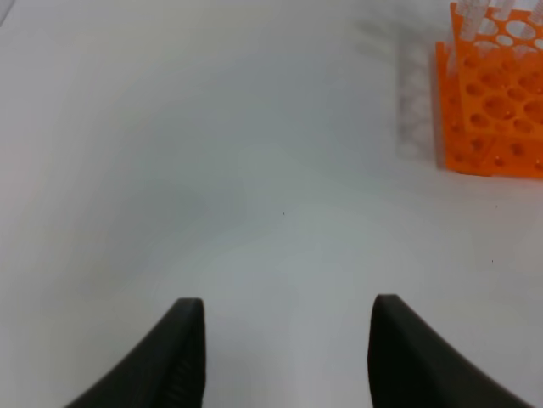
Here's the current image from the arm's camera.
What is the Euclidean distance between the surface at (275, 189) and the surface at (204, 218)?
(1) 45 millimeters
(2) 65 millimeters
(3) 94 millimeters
(2)
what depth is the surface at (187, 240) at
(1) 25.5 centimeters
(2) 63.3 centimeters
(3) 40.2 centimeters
(3)
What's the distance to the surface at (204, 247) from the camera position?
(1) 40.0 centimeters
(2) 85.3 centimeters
(1)
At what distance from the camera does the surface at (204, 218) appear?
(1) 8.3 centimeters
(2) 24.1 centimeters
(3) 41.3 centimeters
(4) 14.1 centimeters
(3)
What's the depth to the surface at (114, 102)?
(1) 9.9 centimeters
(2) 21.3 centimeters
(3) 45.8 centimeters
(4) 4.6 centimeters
(3)
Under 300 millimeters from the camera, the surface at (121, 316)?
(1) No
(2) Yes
(2)
